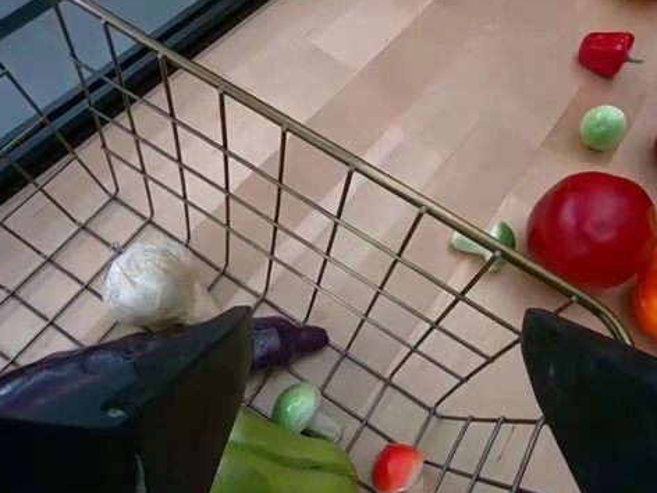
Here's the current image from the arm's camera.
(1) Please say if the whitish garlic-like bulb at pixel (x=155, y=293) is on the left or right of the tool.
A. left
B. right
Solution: A. left
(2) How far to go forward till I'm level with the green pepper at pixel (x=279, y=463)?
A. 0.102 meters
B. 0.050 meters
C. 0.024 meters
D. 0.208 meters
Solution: B. 0.050 meters
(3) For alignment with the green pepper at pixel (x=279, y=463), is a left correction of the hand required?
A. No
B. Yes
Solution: B. Yes
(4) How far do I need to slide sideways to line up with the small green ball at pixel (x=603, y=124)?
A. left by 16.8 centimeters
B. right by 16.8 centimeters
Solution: B. right by 16.8 centimeters
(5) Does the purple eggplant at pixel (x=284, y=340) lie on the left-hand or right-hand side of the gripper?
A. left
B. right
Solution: A. left
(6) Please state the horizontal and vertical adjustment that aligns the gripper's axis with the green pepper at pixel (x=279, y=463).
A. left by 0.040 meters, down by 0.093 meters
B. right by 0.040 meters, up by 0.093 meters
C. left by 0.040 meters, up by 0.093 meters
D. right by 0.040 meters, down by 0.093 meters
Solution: A. left by 0.040 meters, down by 0.093 meters
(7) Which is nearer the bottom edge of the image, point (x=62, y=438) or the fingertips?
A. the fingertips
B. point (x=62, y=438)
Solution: B. point (x=62, y=438)
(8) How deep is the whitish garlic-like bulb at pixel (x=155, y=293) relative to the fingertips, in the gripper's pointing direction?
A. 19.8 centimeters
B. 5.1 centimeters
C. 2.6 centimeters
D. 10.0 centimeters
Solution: D. 10.0 centimeters
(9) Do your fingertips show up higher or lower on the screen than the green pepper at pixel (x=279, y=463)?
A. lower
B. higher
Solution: B. higher
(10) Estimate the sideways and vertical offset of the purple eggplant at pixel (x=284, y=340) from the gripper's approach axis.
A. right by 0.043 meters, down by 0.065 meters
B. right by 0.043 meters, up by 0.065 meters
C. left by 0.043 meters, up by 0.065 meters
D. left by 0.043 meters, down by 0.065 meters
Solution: D. left by 0.043 meters, down by 0.065 meters
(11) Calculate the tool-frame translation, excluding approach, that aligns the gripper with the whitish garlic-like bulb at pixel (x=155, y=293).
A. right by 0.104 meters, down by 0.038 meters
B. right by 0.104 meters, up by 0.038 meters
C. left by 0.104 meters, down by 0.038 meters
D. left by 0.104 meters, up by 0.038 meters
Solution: C. left by 0.104 meters, down by 0.038 meters
